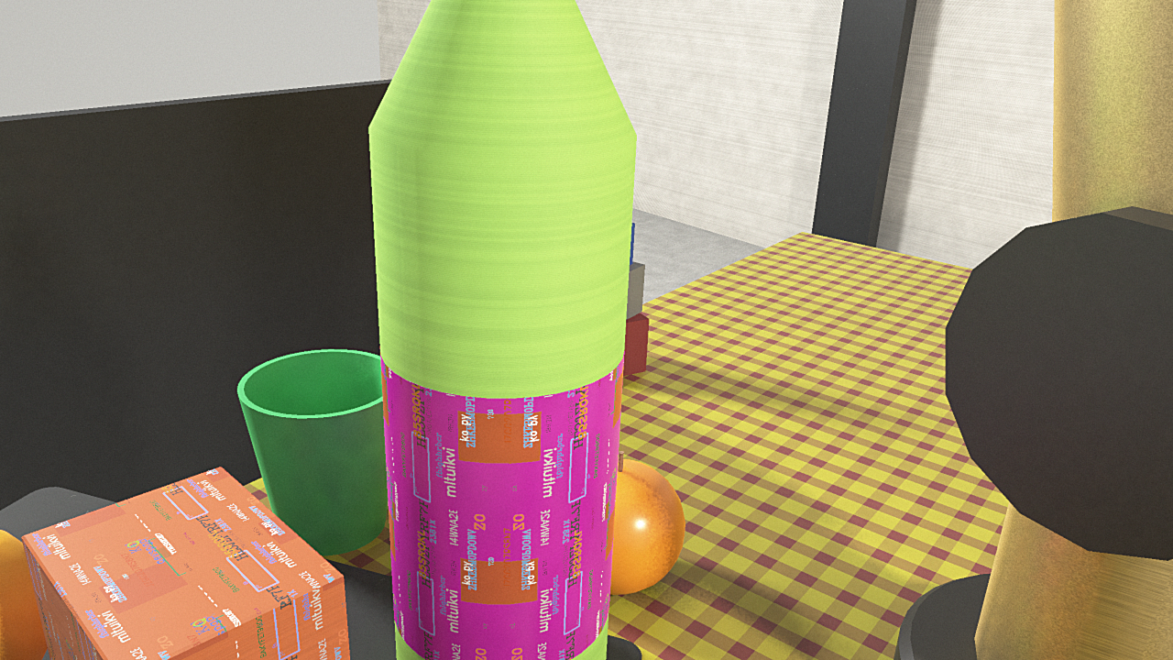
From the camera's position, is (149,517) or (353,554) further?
(353,554)

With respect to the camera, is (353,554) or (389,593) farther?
(353,554)

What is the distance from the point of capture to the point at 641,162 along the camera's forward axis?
3.85m

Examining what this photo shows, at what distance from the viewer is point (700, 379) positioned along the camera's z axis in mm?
674

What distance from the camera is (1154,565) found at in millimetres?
290

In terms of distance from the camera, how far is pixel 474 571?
0.32 meters

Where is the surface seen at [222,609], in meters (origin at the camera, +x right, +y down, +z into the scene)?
(-0.114, 0.088, 0.284)

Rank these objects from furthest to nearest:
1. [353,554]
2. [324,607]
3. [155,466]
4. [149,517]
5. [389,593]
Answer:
[155,466]
[353,554]
[389,593]
[149,517]
[324,607]

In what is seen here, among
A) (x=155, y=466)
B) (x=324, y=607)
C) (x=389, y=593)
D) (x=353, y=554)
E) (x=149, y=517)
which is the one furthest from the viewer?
(x=155, y=466)

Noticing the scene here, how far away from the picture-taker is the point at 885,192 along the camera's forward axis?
3050 mm

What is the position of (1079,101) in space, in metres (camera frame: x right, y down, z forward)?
(0.153, -0.071, 0.281)

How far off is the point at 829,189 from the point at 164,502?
2.83 meters

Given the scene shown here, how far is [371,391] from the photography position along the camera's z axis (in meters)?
0.49

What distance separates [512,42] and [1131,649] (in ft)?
0.92

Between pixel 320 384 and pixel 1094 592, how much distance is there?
14.62 inches

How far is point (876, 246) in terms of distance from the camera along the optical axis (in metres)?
3.12

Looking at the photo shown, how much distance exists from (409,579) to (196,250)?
0.57 m

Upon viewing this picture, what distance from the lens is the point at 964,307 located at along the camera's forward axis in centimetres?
30.4

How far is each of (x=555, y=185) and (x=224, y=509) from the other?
17.8cm

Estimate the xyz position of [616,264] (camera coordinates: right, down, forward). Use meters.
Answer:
(0.010, -0.021, 0.297)

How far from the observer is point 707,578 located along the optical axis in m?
0.46

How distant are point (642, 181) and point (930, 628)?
3576 mm

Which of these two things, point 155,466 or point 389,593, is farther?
point 155,466
